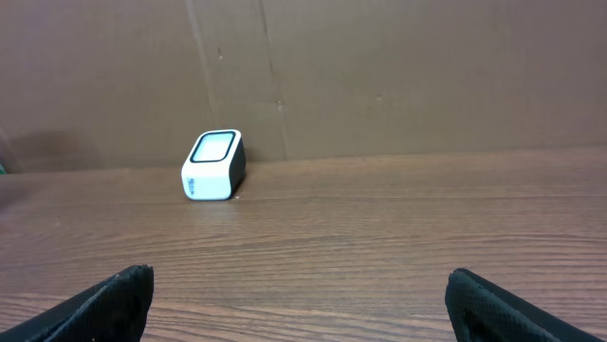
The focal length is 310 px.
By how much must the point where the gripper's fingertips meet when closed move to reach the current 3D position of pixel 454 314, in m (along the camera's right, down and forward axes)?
(0.046, 0.008, -0.005)

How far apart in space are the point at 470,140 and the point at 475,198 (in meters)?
0.172

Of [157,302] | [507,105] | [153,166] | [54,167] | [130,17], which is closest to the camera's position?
[157,302]

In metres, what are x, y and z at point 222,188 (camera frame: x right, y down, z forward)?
(-0.133, 0.032, 0.523)

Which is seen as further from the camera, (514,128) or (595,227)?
(514,128)

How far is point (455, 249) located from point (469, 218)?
0.068 meters

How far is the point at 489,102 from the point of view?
1.756 feet

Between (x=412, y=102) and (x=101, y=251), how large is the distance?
0.562 m

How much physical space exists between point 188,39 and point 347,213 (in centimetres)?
44.6

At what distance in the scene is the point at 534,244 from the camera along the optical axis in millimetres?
345

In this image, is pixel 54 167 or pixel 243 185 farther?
pixel 54 167

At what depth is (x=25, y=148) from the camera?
0.790 m

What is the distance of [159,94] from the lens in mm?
651

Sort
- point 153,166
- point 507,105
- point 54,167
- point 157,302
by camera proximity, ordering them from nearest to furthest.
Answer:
point 157,302, point 507,105, point 153,166, point 54,167

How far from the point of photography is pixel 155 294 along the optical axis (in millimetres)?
354

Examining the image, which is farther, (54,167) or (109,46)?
(54,167)

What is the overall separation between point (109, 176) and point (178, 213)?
0.317 m

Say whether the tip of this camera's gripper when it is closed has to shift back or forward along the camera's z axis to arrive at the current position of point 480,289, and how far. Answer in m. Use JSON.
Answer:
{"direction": "back", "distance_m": 0.017}

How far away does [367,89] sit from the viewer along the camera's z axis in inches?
22.30

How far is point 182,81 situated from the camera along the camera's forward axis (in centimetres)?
62.8

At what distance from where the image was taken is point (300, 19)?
0.537m

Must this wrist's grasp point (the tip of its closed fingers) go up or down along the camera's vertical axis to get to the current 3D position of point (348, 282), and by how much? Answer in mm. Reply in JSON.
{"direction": "down", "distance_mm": 87}

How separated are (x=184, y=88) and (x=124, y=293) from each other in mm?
620

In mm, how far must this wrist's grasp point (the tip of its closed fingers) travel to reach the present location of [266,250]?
314

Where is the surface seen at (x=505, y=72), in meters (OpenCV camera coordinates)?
(0.343, -0.163, 0.511)

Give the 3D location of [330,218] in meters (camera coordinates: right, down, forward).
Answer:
(0.043, 0.070, 0.446)

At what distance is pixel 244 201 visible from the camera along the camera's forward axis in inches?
20.42
